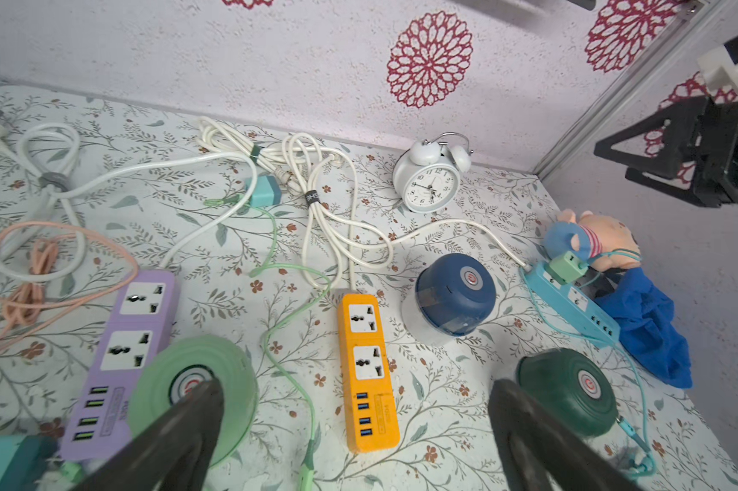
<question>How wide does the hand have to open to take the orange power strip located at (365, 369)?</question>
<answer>around 0.051 meters</answer>
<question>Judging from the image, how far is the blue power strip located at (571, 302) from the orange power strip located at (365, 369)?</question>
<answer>around 0.388 meters</answer>
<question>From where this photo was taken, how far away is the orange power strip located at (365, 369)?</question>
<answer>around 0.320 meters</answer>
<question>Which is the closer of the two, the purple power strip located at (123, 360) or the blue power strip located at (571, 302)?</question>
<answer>the purple power strip</answer>
